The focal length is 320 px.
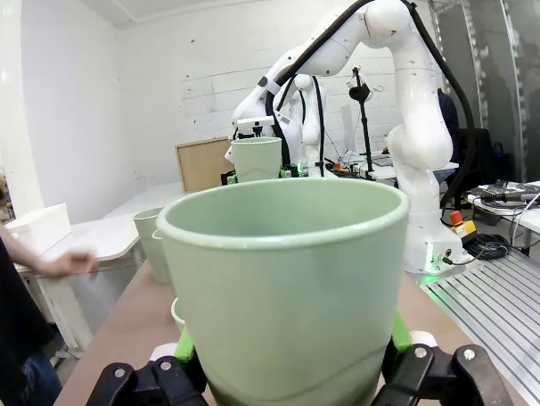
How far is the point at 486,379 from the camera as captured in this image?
0.072 metres

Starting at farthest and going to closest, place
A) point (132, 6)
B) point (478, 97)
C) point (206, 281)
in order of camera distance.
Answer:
point (478, 97) > point (132, 6) > point (206, 281)

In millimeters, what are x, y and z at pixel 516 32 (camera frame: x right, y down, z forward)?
(2358, -1661, 2121)

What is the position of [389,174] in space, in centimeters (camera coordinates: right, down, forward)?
(80.5, -19.5, 206.1)

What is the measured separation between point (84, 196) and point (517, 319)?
8.290ft

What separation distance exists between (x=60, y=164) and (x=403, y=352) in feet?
7.485

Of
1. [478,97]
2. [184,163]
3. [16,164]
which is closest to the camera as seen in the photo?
[16,164]

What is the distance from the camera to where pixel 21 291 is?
499 mm

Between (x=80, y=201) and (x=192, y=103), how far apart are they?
1796 mm

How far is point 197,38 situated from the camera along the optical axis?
323.5 centimetres

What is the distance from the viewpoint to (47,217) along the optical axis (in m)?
1.191

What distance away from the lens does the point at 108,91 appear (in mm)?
2756

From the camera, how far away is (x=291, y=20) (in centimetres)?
332.4

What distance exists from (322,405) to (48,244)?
4.798ft

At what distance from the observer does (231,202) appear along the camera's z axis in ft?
0.439

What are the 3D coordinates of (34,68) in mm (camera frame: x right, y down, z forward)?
(-1470, -855, 1506)

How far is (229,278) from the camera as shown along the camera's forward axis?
0.075 metres

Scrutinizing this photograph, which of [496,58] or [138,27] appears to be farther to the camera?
[138,27]

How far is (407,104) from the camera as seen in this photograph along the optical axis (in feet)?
2.355

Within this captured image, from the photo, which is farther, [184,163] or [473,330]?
[184,163]

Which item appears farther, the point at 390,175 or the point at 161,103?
the point at 161,103

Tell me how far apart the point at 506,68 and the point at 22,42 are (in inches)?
160.20

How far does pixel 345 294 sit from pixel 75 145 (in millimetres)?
2510
